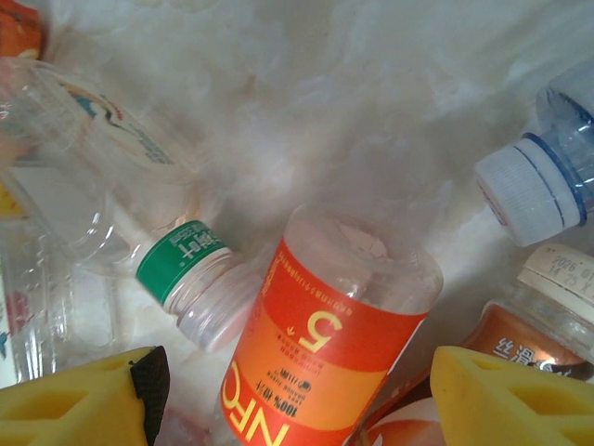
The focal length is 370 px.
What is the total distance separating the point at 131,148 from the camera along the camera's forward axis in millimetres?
162

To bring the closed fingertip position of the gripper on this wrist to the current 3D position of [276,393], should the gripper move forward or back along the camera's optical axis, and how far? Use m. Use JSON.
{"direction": "forward", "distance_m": 0.030}

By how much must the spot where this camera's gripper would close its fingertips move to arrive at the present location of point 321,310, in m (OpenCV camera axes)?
(0.007, -0.010, 0.017)

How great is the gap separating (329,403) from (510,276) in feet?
0.294

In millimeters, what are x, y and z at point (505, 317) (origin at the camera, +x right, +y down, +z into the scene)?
(71, 31, 124)

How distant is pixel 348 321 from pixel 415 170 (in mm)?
79

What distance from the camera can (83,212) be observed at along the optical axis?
15.1cm

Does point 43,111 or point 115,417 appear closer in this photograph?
point 115,417

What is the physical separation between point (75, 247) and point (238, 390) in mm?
96

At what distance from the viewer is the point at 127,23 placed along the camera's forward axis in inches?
7.94

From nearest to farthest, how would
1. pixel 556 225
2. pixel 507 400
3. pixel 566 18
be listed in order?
pixel 507 400 < pixel 556 225 < pixel 566 18

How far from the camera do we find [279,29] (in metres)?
0.171

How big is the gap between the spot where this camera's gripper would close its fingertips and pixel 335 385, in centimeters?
3.0

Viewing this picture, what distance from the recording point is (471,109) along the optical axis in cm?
14.6

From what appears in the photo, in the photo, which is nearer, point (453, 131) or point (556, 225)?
point (556, 225)

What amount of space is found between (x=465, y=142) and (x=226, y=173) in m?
0.113

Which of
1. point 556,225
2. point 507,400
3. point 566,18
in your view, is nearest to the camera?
point 507,400

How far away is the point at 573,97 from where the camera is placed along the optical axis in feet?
0.336

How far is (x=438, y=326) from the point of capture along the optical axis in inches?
6.30

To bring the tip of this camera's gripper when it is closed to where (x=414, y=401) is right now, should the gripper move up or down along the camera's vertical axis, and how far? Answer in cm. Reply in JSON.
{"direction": "down", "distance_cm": 2.7}

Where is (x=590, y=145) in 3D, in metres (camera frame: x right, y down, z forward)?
(0.083, -0.023, 0.102)

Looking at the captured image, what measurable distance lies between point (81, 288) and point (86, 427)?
21.0 cm

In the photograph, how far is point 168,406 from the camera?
223 millimetres

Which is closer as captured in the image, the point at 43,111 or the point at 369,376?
the point at 369,376

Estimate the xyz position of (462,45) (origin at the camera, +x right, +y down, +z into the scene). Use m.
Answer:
(0.066, -0.072, 0.144)

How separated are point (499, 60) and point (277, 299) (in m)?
0.124

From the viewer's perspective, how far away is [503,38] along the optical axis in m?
0.139
